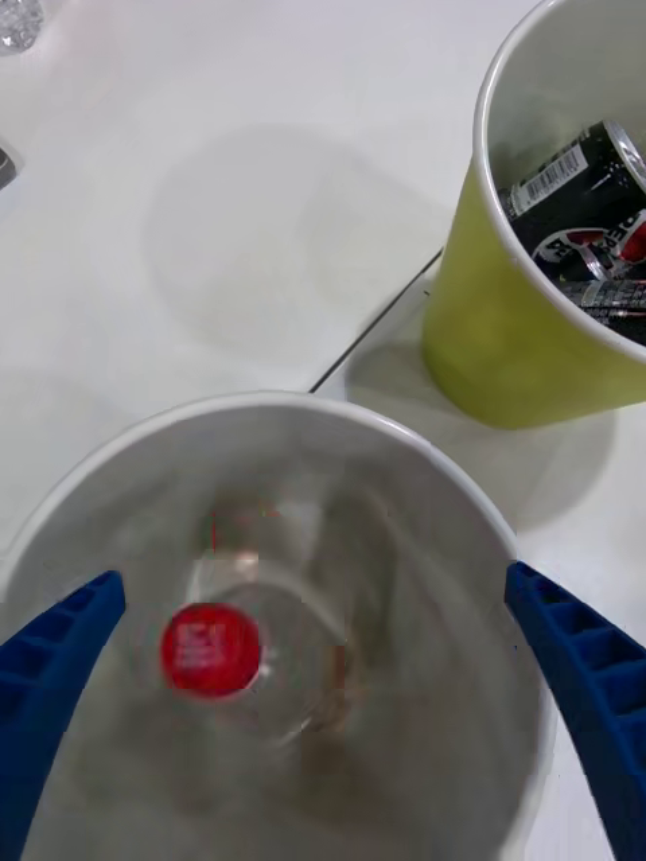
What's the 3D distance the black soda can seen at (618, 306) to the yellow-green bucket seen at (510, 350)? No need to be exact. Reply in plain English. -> They're about 6 centimetres apart.
